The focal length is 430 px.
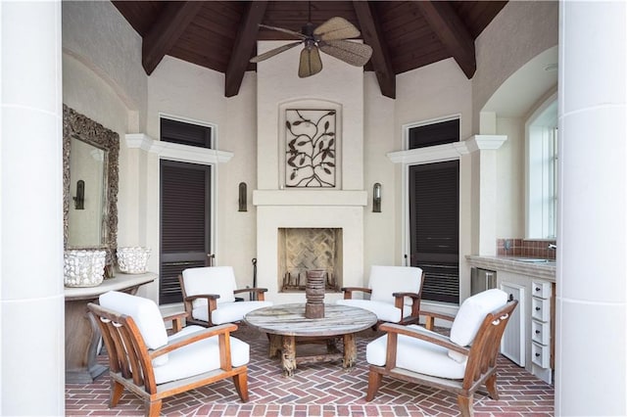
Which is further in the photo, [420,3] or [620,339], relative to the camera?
[420,3]

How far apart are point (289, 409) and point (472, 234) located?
3.42 m

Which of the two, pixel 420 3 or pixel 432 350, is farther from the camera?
pixel 420 3

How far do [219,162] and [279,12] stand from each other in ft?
7.27

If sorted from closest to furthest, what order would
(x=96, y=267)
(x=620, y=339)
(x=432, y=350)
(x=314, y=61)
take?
(x=620, y=339)
(x=432, y=350)
(x=96, y=267)
(x=314, y=61)

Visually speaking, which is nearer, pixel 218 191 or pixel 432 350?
pixel 432 350

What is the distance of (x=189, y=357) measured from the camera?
9.66 feet

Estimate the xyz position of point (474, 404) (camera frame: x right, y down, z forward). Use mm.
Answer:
(1171, 1427, 3129)

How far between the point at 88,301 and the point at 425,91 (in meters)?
4.84

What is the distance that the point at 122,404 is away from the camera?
10.3ft

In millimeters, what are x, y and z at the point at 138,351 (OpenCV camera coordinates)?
(-1074, 882, 2646)

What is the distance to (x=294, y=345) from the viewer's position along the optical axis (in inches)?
146

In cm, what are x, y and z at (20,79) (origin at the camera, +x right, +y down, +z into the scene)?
(-143, -63, 210)

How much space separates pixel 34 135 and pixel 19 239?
0.51m

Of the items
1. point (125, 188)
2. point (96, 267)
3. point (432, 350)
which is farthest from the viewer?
point (125, 188)

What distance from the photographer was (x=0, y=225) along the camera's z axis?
2.07m

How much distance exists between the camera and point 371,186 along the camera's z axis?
20.8 feet

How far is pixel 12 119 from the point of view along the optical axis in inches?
82.1

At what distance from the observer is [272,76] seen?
6.07 meters

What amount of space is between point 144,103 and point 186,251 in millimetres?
2039

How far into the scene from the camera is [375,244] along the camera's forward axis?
20.7ft

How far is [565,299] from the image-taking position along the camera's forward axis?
2.10m

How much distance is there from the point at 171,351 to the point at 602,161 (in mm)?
2830
